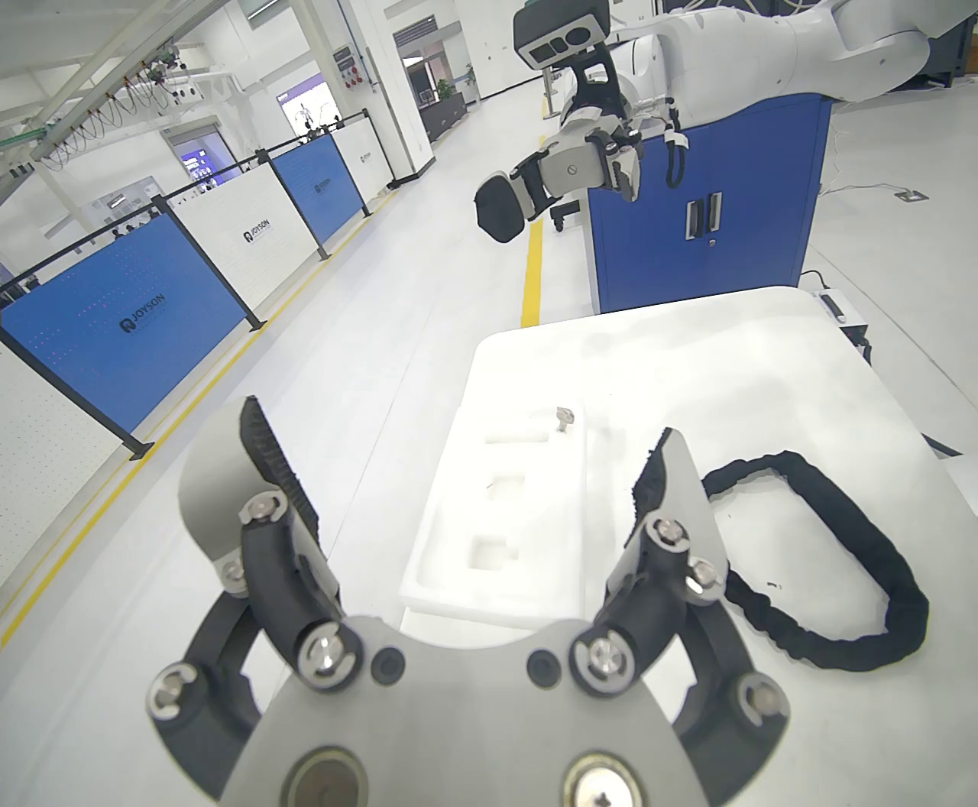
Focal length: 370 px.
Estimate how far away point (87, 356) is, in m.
2.087
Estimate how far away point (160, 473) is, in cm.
205.5
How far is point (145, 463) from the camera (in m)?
2.214
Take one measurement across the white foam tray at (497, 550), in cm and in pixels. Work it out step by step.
True size ≈ 20.0 cm
Edges: (424, 511), (583, 514)
Apparent size = √((583 - 424)² + (514 - 511)²) = 159 px
